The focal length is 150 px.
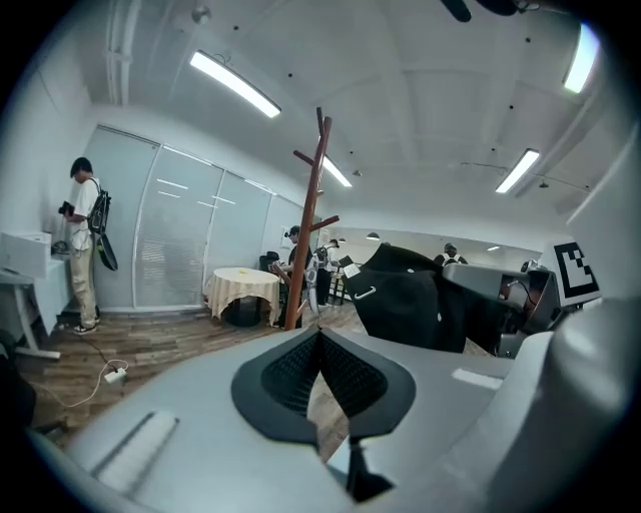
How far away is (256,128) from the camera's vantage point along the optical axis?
7.507 ft

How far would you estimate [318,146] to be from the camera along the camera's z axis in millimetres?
414

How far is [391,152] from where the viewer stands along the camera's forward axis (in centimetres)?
281.3

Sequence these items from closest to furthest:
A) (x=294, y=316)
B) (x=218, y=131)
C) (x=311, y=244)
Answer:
(x=294, y=316) → (x=218, y=131) → (x=311, y=244)

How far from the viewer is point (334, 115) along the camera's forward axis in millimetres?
2117

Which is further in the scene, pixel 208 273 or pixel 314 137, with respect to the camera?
pixel 314 137

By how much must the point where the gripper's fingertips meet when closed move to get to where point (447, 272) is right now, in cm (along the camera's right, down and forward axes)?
(14.9, -3.1, 4.3)

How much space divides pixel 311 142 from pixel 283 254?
101.20 inches

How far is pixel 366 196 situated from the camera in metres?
4.15

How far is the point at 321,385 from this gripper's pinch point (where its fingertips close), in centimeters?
164.7

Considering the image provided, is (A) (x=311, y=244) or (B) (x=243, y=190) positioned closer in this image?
(B) (x=243, y=190)

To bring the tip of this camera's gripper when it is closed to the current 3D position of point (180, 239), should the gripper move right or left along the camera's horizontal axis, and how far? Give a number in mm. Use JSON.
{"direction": "left", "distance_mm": 1999}

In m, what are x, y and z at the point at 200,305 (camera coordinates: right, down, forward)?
(-1.956, 0.842, 2.048)

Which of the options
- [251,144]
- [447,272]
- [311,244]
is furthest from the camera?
[311,244]

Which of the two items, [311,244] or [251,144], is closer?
[251,144]

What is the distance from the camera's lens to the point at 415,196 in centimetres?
346.7

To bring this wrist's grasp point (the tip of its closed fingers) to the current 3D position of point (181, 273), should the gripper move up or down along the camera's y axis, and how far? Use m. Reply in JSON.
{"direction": "down", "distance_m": 0.228}

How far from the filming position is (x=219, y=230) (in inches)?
86.70

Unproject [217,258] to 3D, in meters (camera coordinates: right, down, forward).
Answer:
(-1.687, 0.064, 2.235)

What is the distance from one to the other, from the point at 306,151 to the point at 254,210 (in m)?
1.82

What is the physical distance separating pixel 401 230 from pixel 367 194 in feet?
4.70

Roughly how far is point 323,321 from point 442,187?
4.28 m

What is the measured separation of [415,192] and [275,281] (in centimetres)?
398.1

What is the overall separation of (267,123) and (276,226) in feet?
6.83

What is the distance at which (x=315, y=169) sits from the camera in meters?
0.41

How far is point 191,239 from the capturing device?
1855 millimetres

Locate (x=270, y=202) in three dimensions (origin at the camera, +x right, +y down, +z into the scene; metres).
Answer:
(-1.007, -1.064, 2.964)
